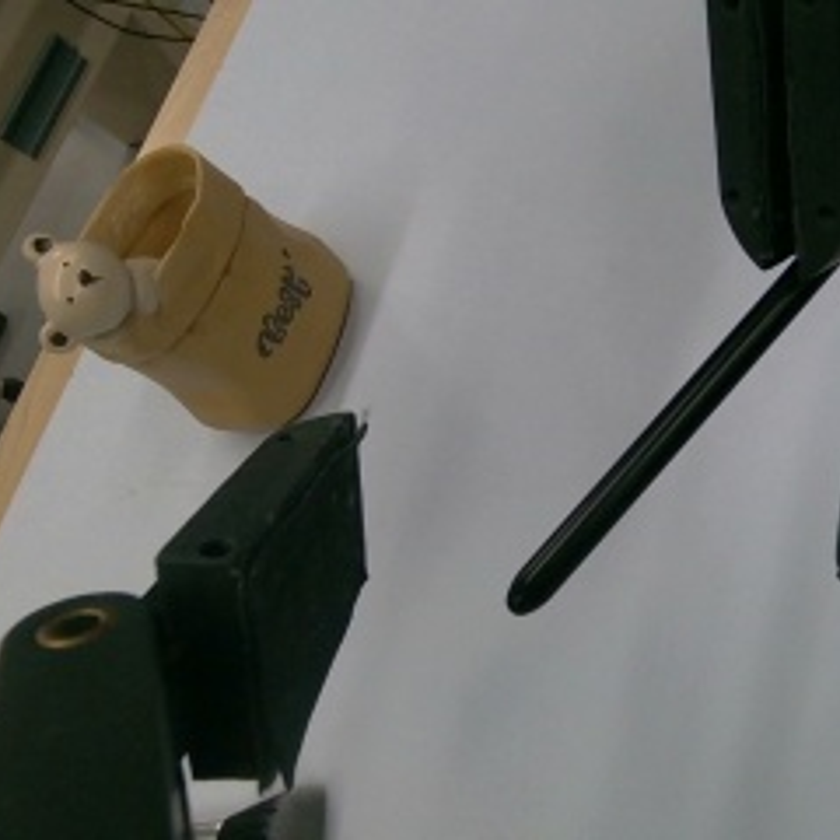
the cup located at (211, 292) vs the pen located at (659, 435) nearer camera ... the pen
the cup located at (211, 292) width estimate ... 4 inches
